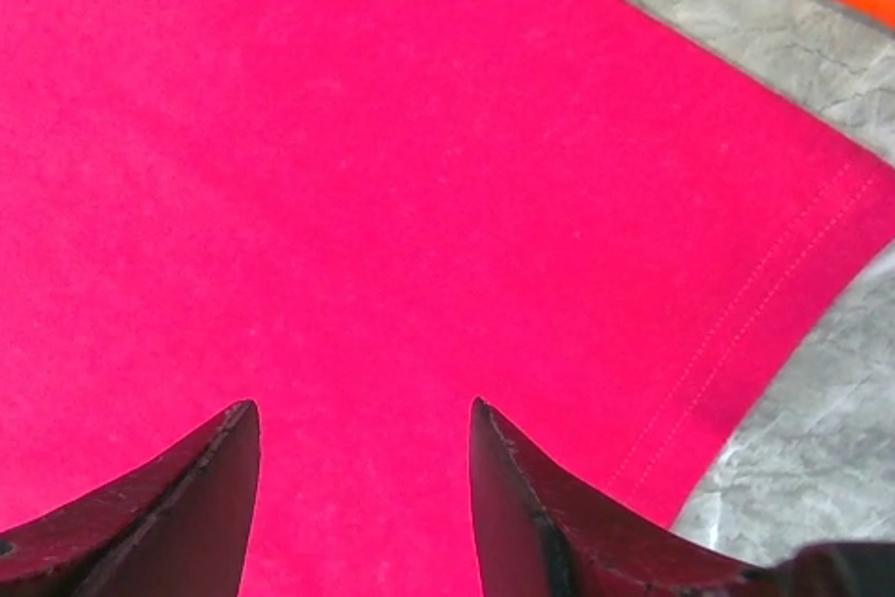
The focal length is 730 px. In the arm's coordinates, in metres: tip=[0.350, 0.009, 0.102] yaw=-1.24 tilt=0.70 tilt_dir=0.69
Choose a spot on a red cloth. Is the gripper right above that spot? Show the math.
Red cloth: pixel (139, 158)
Where the gripper would land: (452, 325)
Error right in the image ≈ -0.109 m
Error up in the image ≈ 0.052 m
Image right, in the arm's axes = (cos(yaw), sin(yaw)) = (cos(-1.24), sin(-1.24)) = (0.325, -0.946)
Image up, in the arm's axes = (-sin(yaw), cos(yaw)) = (0.946, 0.325)
Move = error right × image right + error up × image up = -0.109 × (0.325, -0.946) + 0.052 × (0.946, 0.325) = (0.014, 0.120) m
Target = tip + move = (0.350, 0.009) + (0.014, 0.120) = (0.364, 0.129) m
Length of the move = √(0.014² + 0.120²) = 0.121 m
Lined up (within 0.02 m)? 0.121 ≥ 0.02, so no
